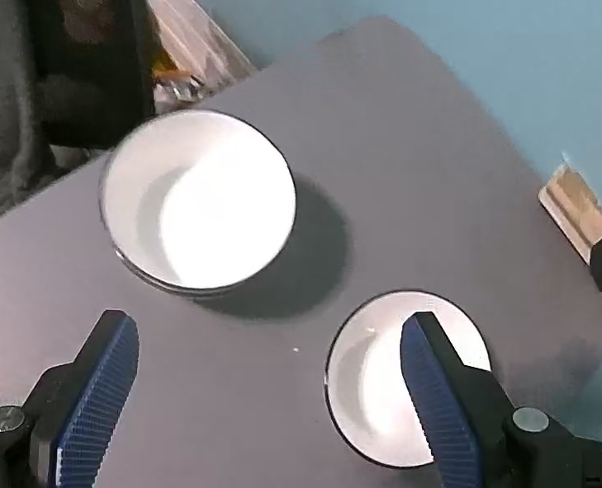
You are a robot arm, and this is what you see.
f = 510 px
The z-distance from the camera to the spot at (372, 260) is 364 millimeters.
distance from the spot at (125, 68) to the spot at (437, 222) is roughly 273 millimeters
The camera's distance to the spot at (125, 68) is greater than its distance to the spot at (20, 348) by 67 millimeters.
